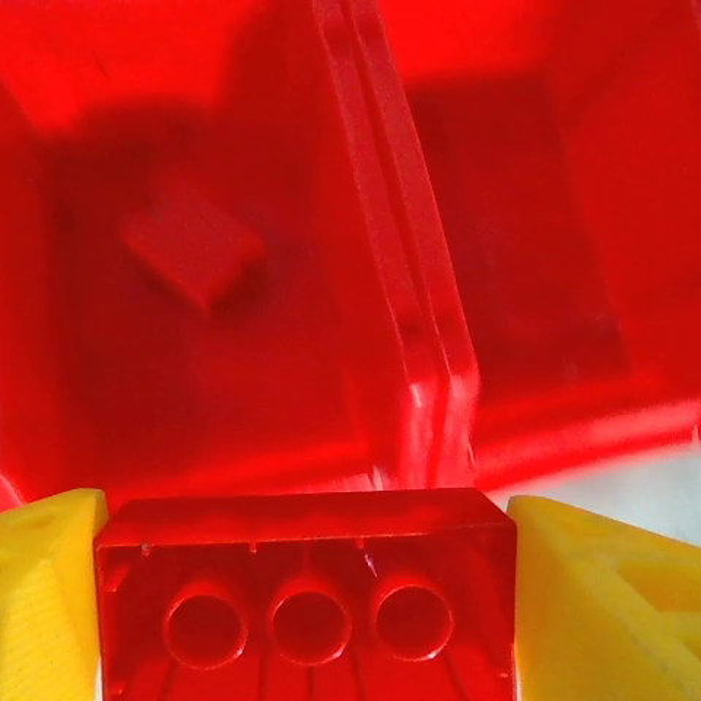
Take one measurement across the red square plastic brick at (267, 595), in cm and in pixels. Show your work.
True span ~ 6.0 cm
Endpoints: (98, 595), (513, 595)
Span in pixels = 513 - 98 = 415 px
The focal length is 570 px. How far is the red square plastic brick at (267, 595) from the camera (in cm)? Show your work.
Distance = focal length * true span / span in pixels = 570 * 6.0 / 415 = 8.2 cm
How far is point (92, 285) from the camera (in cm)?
22.1
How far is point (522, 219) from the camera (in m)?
0.245
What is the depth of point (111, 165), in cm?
23.0
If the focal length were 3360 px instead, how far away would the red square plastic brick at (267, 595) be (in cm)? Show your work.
Distance = focal length * true span / span in pixels = 3360 * 6.0 / 415 = 48.6 cm
